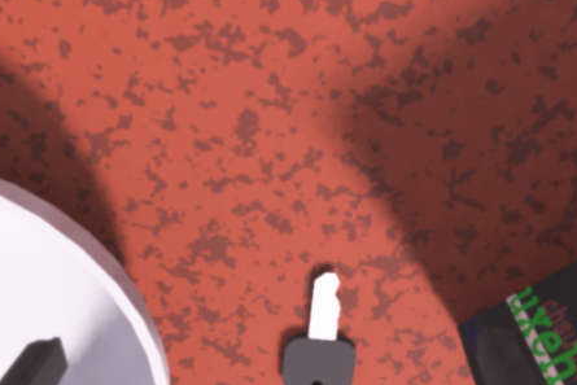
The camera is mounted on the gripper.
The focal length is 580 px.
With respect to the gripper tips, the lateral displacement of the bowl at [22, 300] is 0.09 m to the left.
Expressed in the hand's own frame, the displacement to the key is 0.01 m to the right, 0.06 m down and 0.08 m forward.
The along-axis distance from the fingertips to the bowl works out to 0.08 m.
